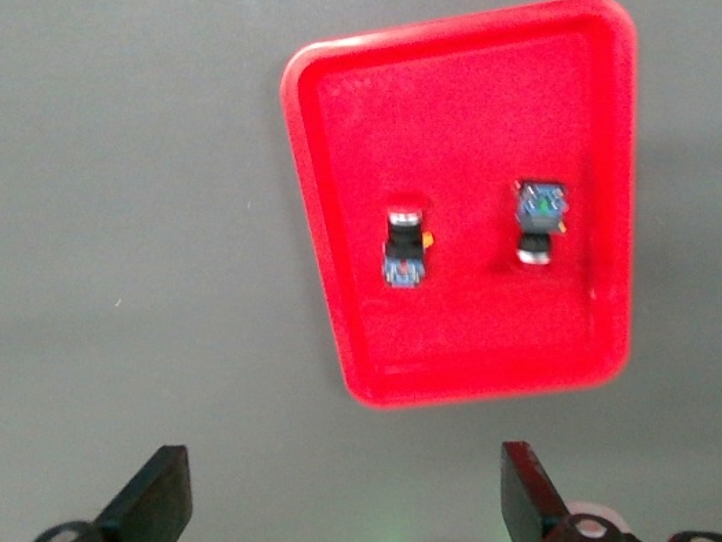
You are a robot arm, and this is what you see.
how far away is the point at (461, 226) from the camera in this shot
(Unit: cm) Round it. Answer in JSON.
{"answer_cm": 47}
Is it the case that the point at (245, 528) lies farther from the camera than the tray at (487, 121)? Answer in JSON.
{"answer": true}
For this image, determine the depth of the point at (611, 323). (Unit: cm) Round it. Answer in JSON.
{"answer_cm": 48}
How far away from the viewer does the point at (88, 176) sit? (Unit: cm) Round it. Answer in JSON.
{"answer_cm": 47}
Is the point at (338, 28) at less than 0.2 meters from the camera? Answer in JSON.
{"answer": false}
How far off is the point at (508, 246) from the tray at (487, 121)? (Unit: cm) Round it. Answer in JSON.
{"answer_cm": 11}
